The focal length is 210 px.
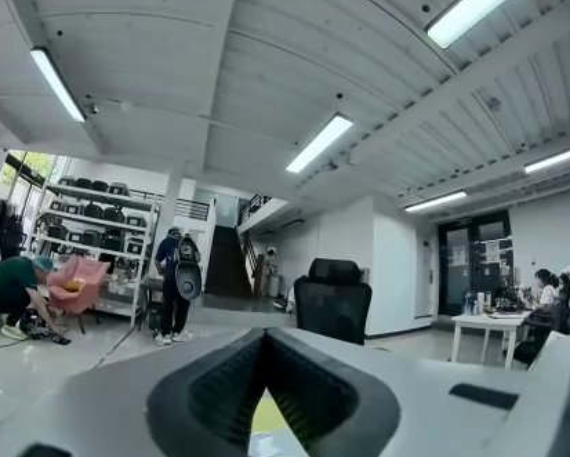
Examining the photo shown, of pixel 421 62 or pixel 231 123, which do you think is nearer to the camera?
pixel 421 62

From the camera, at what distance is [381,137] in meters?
2.31

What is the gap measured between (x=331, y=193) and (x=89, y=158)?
4.78m

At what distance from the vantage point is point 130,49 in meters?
1.27

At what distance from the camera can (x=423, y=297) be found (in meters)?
4.26

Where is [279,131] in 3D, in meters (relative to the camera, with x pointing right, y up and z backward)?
(-0.056, 1.274, -2.603)

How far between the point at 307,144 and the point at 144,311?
321.5 centimetres

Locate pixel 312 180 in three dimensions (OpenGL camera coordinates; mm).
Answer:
(511, 881, -3767)

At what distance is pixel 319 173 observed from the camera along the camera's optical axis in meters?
3.56

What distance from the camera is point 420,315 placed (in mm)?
4153

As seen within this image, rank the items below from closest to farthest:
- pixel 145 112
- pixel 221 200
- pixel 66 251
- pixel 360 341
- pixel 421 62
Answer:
pixel 360 341
pixel 421 62
pixel 145 112
pixel 66 251
pixel 221 200

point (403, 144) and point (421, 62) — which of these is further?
point (403, 144)

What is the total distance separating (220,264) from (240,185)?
2.82 metres

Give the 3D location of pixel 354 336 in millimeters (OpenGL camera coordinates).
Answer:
(443, -674, -1216)

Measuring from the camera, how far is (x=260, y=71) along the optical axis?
1.70m

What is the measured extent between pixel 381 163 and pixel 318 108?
4.949 ft

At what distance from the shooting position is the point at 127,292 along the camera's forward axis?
8.544 feet

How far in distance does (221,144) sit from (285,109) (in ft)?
3.96

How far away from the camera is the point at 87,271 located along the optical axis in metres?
2.02

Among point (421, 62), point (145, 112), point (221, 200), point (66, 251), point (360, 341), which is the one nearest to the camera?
point (360, 341)

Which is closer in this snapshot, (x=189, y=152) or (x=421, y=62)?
(x=421, y=62)

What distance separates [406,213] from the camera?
14.241 ft

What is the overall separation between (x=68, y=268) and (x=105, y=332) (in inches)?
38.70
